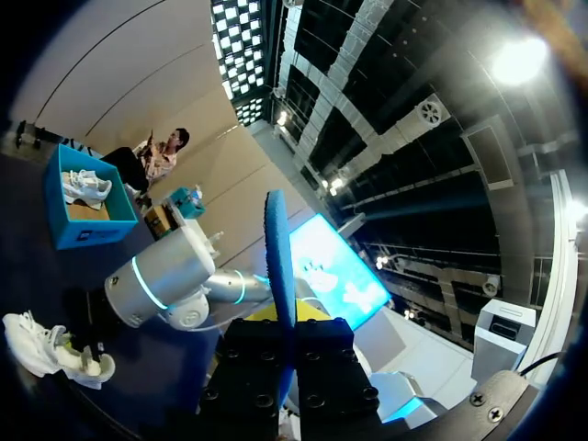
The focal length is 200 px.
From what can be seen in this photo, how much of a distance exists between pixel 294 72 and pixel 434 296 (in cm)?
865.5

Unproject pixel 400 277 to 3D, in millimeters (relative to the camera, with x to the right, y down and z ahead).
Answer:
(4147, 1995, 6479)

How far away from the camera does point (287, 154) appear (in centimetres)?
738.9

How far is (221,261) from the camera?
214.8 centimetres

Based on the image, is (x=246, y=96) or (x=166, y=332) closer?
(x=166, y=332)

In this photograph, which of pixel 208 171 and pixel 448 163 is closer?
pixel 208 171

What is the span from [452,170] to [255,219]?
390.9cm

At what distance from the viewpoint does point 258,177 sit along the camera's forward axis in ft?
7.884

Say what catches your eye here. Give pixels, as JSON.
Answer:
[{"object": "shoe", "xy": [55, 348]}]

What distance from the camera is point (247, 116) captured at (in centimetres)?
643.6

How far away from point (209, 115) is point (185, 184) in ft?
3.262

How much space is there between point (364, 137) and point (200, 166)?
394.4cm

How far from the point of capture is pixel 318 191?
24.808ft

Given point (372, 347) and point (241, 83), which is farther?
point (241, 83)

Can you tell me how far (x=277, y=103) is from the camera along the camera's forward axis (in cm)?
618.2

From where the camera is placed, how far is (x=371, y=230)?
21.650ft

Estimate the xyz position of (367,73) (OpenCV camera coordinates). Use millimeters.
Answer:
(1602, -3219, 2944)

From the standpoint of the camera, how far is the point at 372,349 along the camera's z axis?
195.7 centimetres
